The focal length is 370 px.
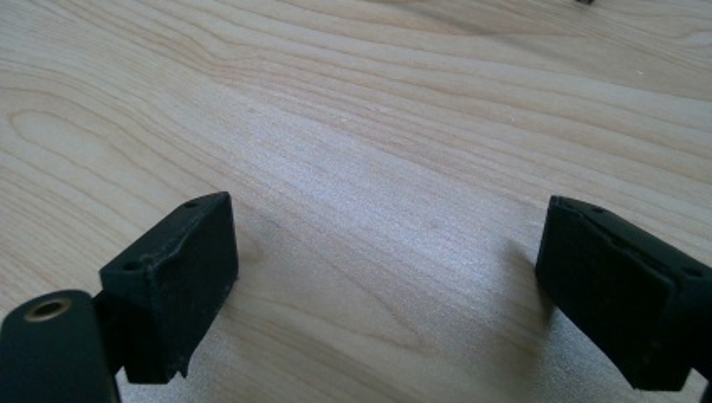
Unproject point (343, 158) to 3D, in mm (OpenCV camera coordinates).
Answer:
(-4, -14, 116)

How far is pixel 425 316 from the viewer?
9.5 cm

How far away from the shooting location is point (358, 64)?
13.5 cm

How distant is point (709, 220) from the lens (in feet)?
0.350

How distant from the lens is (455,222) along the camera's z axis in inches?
4.19

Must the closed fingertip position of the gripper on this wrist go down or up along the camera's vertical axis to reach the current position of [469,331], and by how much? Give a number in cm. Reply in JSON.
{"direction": "down", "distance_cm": 2.7}

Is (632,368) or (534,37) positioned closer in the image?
(632,368)

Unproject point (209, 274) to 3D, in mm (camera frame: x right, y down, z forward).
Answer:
(-30, 15, 76)

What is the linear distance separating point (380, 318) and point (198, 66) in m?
0.111

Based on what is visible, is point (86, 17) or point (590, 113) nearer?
point (590, 113)

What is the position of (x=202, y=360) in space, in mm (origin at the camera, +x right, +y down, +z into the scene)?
(-38, 39, 90)

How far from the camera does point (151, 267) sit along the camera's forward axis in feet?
0.190

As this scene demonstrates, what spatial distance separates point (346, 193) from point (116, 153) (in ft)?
0.250

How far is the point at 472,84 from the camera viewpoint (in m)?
0.130

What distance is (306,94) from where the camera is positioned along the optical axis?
12.8 cm

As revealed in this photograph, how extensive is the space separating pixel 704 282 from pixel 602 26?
13.0 cm

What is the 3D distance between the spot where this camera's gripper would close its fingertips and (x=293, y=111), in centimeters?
5.0

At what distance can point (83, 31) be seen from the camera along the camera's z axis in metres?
0.144

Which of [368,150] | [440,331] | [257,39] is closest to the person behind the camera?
[440,331]

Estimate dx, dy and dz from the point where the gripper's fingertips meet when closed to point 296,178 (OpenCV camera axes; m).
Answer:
(-0.027, -0.013, 0.001)

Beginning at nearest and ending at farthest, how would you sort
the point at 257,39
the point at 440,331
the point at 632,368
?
the point at 632,368
the point at 440,331
the point at 257,39

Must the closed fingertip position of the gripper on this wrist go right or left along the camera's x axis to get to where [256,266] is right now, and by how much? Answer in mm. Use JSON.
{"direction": "left", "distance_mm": 36}

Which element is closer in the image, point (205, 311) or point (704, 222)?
point (205, 311)

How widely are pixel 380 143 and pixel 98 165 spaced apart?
0.296 feet

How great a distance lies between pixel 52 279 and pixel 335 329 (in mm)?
78

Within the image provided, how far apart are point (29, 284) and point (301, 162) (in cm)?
8.1

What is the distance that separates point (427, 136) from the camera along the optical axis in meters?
0.120
